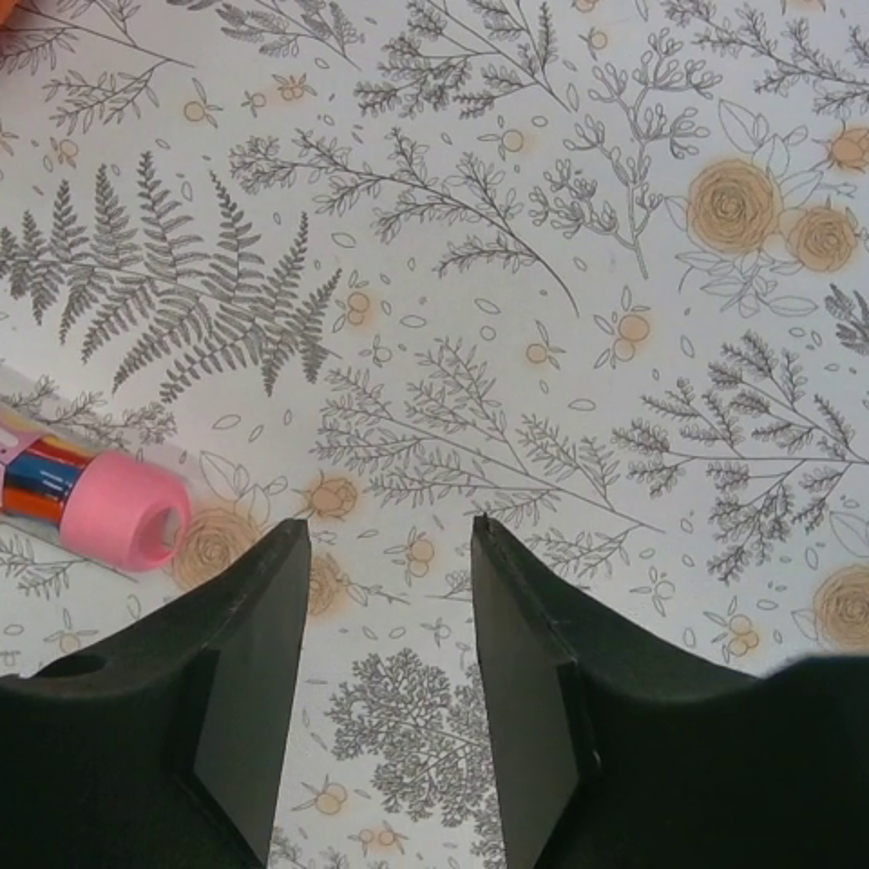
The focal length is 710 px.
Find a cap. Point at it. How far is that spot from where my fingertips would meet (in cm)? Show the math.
Where the fingertips would meet: pixel (388, 534), depth ~ 14.9 cm
Cap: pixel (127, 506), depth ~ 26.8 cm
Ahead = object depth - fingertip depth = 26.8 - 14.9 = 11.9 cm
Right of the fingertips ~ -10.0 cm
Down from the fingertips ~ 0.5 cm
Distance = sqrt(ahead**2 + right**2 + down**2) = sqrt(11.9**2 + (-10.0)**2 + 0.5**2) = 15.6 cm
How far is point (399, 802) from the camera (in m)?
0.314
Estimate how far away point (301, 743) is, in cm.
31.3
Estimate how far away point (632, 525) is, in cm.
30.6
